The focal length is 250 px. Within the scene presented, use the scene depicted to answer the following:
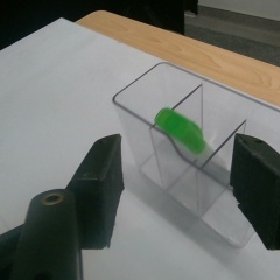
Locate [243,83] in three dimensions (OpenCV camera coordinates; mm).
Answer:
(150, -82, 360)

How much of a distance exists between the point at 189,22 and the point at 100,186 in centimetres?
187.6

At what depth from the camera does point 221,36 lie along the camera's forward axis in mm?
1549

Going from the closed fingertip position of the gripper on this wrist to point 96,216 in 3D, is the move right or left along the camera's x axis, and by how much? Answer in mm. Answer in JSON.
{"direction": "left", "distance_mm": 28}

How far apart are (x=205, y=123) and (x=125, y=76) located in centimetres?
19.9

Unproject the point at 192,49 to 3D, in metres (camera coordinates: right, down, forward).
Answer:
(0.093, -0.157, 0.436)

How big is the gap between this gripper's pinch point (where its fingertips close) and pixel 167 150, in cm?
6.5

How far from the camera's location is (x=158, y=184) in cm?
25.4

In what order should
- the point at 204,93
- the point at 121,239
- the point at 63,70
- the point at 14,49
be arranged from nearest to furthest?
1. the point at 204,93
2. the point at 121,239
3. the point at 63,70
4. the point at 14,49

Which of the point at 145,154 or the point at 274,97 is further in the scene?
the point at 274,97

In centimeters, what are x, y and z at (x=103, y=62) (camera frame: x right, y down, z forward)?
(-5.9, -12.7, 42.0)

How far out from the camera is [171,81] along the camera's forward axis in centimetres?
22.1

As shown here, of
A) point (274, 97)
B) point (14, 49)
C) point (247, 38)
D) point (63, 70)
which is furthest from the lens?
point (247, 38)

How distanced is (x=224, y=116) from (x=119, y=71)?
235 mm

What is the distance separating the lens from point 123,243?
0.743 feet

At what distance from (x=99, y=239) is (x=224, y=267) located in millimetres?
162

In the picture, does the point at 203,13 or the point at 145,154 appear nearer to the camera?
the point at 145,154

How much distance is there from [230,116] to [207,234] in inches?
4.11

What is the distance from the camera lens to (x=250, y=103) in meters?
0.174

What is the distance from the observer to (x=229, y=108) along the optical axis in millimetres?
193

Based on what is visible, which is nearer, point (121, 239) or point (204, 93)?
point (204, 93)

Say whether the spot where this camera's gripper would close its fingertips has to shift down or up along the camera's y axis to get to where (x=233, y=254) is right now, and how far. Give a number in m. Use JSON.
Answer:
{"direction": "down", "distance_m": 0.088}

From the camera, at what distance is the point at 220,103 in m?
0.196

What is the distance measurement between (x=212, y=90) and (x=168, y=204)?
115 millimetres

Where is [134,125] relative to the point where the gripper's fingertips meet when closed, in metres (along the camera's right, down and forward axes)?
(-0.019, -0.017, 0.082)

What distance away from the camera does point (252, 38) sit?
1474mm

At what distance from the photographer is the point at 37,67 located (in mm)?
446
